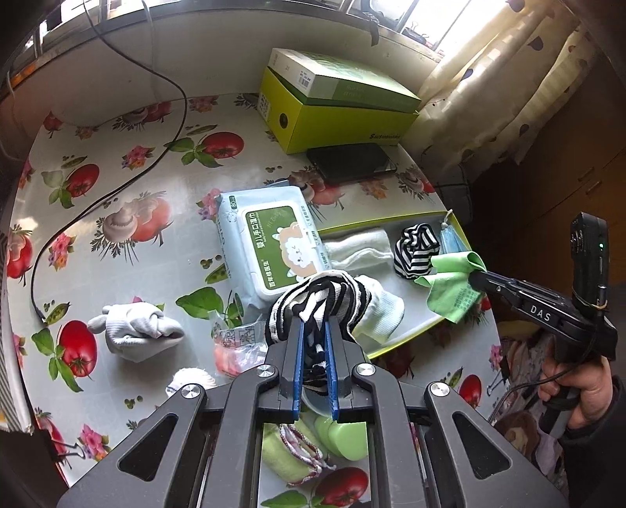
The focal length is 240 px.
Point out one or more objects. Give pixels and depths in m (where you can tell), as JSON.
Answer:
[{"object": "black cable", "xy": [119, 188]}, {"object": "white sock", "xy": [137, 328], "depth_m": 0.167}, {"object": "plastic packet", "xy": [235, 348], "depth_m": 0.191}, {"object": "black-and-white striped sock", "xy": [318, 295], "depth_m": 0.125}, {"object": "wipes pack", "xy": [270, 244], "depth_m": 0.213}, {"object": "green cloth", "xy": [454, 281], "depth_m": 0.223}]

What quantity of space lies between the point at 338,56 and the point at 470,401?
0.673 meters

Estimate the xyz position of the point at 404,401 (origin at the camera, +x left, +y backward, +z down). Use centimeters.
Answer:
(-2.9, -6.1, 4.3)

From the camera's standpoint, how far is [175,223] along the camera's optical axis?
259 mm

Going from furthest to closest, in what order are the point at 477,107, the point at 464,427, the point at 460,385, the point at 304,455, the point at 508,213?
the point at 508,213 > the point at 477,107 > the point at 460,385 > the point at 304,455 > the point at 464,427

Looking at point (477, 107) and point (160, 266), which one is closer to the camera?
point (160, 266)

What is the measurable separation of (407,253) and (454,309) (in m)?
0.114

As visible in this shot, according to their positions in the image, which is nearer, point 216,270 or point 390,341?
point 216,270

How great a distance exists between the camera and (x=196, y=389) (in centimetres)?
6.6

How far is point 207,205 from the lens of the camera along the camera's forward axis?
0.281 meters

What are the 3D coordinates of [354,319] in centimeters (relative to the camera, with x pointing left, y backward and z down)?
(-2.4, -12.8, 3.1)

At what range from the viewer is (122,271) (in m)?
0.217

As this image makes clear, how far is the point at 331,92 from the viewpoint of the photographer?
264mm

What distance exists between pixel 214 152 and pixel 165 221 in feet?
0.443

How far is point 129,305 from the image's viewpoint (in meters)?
0.181

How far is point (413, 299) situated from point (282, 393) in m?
0.285

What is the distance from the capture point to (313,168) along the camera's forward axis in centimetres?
35.9

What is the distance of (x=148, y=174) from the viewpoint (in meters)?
0.271
